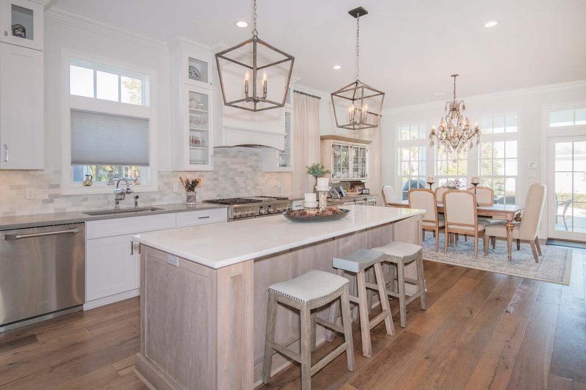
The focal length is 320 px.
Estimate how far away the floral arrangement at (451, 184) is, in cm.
578.5
